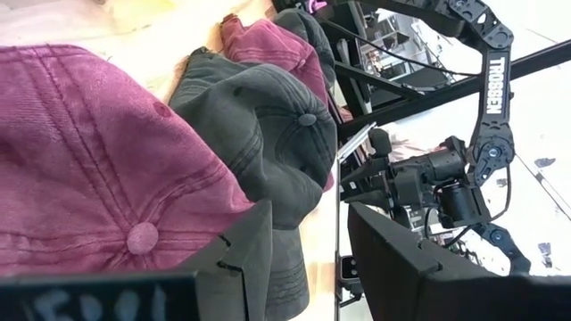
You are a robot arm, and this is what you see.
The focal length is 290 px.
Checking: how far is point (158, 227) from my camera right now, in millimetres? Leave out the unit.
151

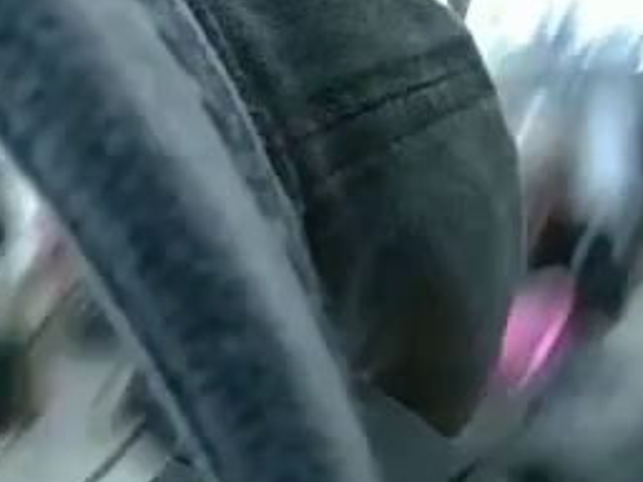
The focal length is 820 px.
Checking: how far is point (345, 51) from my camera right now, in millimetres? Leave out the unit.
125

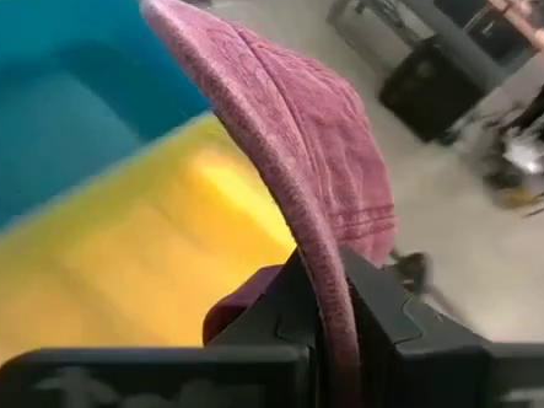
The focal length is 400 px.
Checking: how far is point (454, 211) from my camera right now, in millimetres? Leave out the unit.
2332

